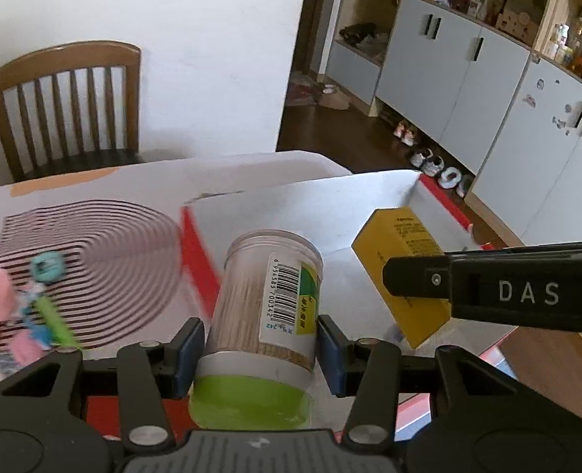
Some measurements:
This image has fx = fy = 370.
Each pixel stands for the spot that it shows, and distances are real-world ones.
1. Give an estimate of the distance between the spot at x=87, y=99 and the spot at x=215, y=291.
974 mm
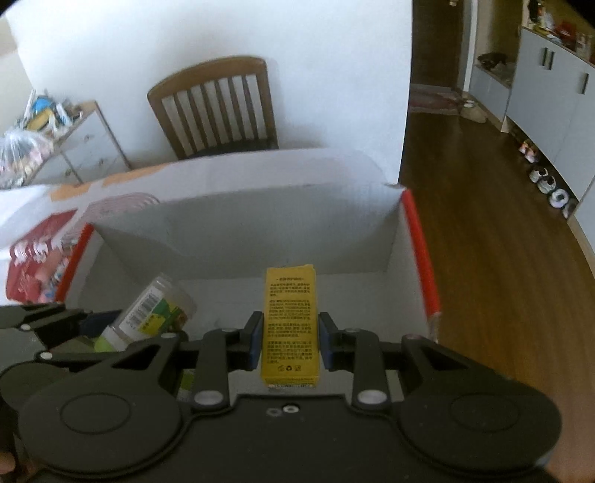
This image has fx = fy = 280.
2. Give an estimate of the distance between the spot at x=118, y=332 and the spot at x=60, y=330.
45 mm
